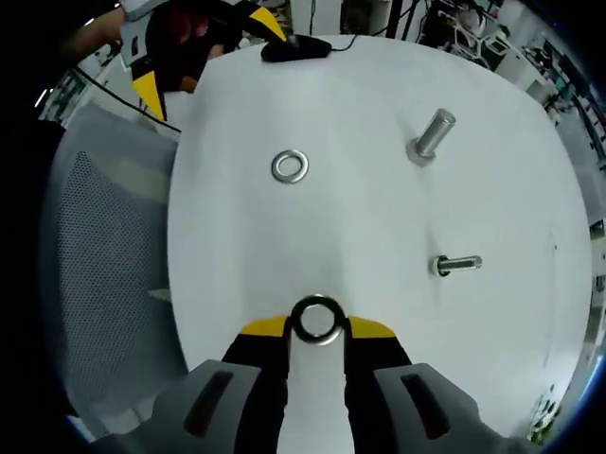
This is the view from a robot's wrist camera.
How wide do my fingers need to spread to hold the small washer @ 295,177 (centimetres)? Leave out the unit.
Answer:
3.5
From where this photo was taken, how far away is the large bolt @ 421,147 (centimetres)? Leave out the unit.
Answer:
16.2
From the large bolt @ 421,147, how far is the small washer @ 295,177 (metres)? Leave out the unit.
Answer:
0.128
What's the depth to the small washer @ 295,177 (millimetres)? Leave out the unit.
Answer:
182
